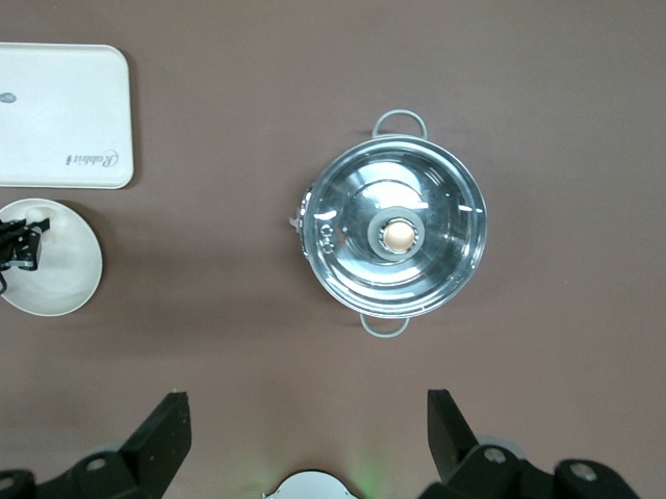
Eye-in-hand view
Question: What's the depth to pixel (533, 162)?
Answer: 0.639m

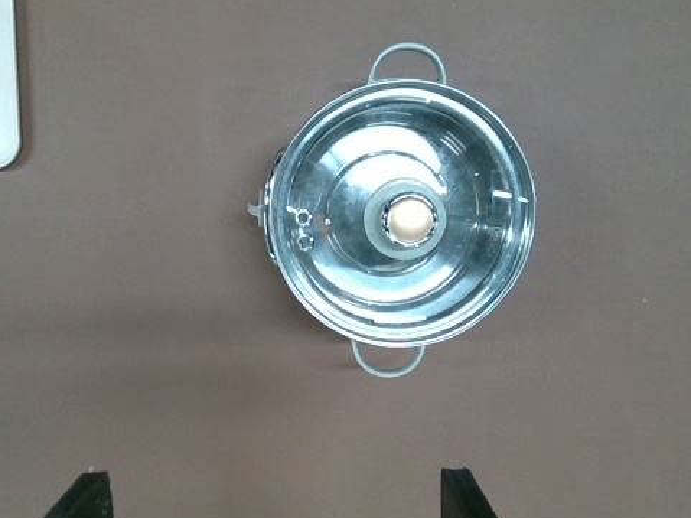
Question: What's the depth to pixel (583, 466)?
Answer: 0.681m

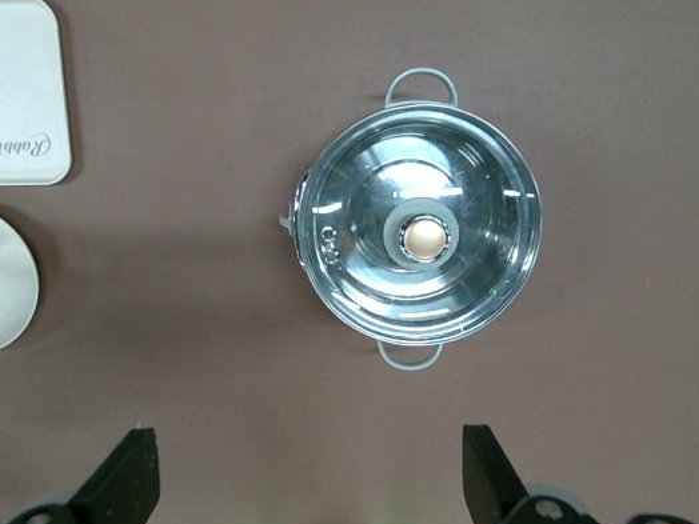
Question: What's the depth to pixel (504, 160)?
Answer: 0.508m

